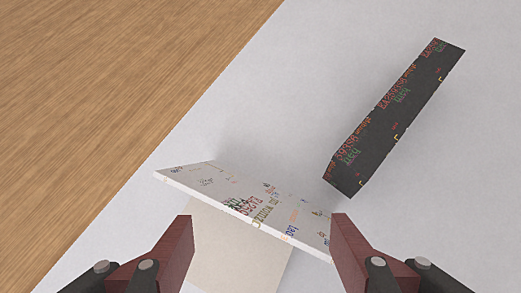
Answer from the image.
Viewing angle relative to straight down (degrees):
29 deg
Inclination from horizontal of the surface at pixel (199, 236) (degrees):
0 deg
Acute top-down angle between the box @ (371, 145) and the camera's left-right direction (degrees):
47 deg
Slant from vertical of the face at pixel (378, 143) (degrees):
90 deg
